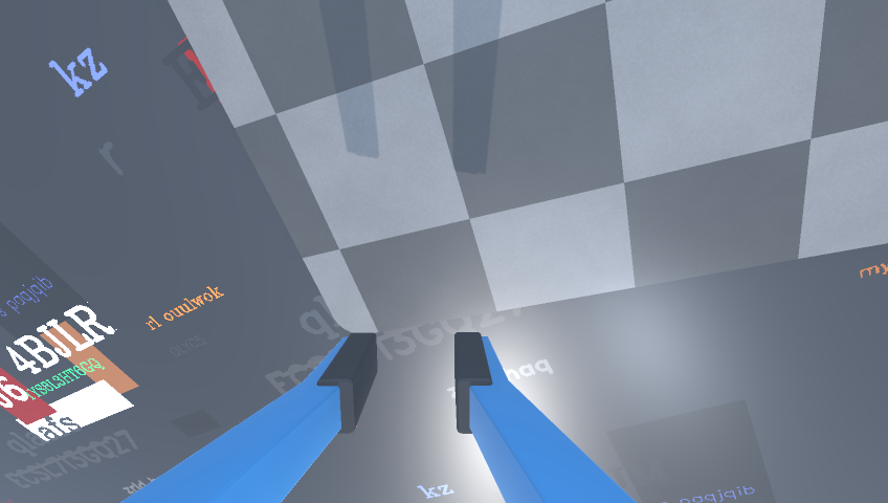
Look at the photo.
In the camera on the hand, the surface at [662, 388] is how much up or down from the gripper center line, in inches? down by 1.3 in
How far forward of the tool tip is the surface at [662, 388], along the tool axis, in inches? 1.7 in
I need to know whether the surface at [68, 239] is less than 3 in from the hand's fingertips. Yes or no? no
What left-right and up-down translation of the end effector aligns it with the surface at [438, 104], leaving depth alone, in inches? right by 0.3 in / up by 3.0 in
Lateral shift needed to align the end effector with the surface at [662, 388], in inches? right by 4.0 in
The surface at [438, 104] — depth, in inches? 4.8 in
